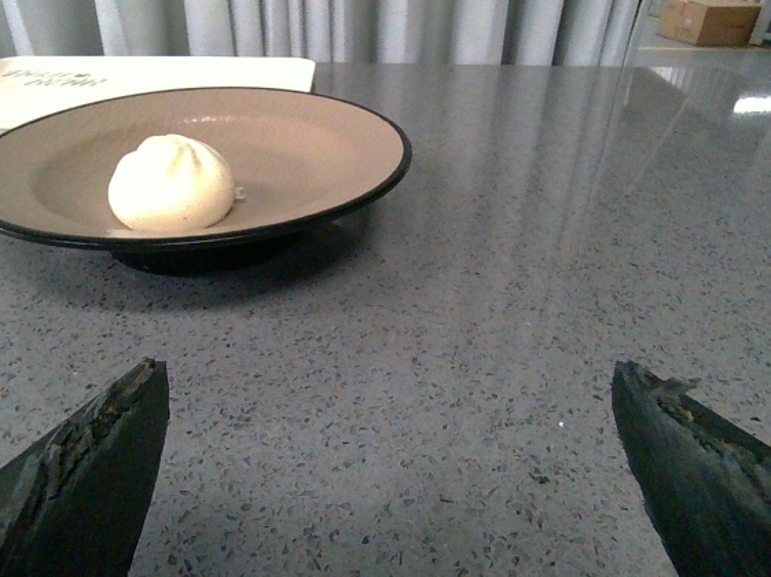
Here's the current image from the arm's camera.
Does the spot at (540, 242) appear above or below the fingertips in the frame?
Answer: above
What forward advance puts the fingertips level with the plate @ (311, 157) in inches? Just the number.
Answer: 9
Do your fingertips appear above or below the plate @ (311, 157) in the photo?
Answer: below
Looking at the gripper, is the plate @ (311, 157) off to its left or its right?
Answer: left
